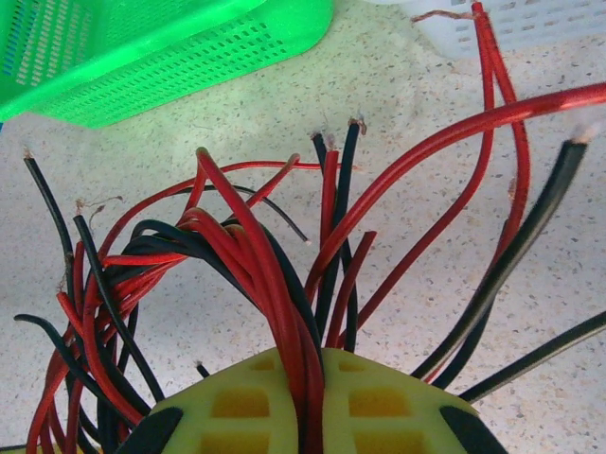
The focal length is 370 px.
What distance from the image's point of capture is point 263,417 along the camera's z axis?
64mm

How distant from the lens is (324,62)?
295 mm

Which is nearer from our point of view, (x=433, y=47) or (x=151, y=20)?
(x=433, y=47)

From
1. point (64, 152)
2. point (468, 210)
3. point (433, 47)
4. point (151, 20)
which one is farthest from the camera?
point (64, 152)

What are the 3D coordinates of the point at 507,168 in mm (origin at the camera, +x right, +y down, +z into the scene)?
(120, -37, 218)

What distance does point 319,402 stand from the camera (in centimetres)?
6.9

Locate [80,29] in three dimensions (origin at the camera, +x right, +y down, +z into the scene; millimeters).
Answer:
(-263, -237, 431)

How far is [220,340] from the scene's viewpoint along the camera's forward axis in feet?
0.919

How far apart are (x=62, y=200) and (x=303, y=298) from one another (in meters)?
0.436

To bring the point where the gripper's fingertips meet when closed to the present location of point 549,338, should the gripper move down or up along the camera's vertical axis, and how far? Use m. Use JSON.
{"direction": "down", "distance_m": 0.021}

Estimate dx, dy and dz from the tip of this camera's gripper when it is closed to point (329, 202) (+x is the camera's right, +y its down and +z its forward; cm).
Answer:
(0.6, -4.3, 1.4)

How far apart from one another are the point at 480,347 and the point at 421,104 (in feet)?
0.521

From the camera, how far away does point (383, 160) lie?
25.4 centimetres

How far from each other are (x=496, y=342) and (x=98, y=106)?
0.373 m

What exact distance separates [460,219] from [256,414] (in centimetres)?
18.9

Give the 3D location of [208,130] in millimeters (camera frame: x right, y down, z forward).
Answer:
(-87, -91, 337)

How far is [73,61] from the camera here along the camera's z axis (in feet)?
1.379

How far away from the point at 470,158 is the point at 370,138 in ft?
0.224

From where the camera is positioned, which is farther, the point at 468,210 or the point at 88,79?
the point at 88,79

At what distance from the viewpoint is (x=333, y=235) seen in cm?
9.7

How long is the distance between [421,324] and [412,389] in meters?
0.160

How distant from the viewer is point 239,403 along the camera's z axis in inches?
2.78

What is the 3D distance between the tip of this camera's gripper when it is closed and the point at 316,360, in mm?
21

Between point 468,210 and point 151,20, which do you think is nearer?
point 468,210

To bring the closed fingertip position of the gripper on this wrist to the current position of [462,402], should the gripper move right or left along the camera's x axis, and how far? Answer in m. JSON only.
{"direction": "right", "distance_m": 0.027}

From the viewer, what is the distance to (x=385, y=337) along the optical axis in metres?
0.227

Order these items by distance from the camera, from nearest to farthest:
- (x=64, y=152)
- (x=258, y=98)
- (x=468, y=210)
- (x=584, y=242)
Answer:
(x=584, y=242), (x=468, y=210), (x=258, y=98), (x=64, y=152)
